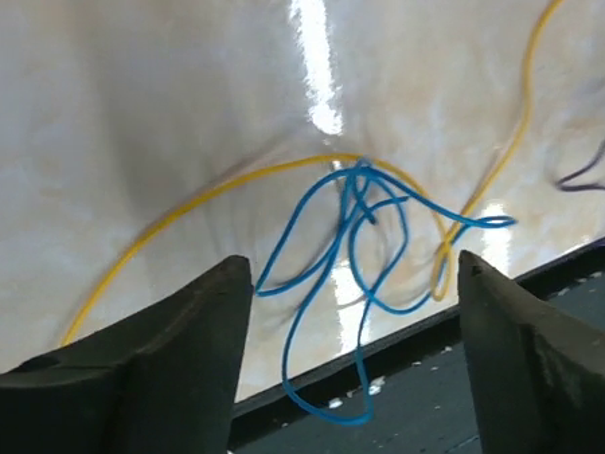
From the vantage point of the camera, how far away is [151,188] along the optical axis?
0.151 metres

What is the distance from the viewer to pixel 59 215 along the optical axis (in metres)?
0.145

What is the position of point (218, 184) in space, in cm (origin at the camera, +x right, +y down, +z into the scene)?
(-2.5, -1.3, 15.8)

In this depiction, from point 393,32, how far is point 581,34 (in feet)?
0.278

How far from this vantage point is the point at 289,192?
16.8cm

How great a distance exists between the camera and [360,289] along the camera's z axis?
7.78 inches

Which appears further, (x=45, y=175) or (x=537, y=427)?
(x=45, y=175)

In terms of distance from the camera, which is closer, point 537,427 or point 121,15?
point 537,427

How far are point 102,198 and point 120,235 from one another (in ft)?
0.040

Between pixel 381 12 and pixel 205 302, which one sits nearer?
pixel 205 302

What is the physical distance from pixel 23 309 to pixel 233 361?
64mm

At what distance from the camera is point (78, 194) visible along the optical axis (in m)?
0.144

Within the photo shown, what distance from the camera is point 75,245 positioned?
5.90 inches

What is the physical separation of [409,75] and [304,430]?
14.4cm

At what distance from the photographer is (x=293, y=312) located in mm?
190

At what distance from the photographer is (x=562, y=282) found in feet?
0.817

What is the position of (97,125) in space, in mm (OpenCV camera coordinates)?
(-52, -26, 138)
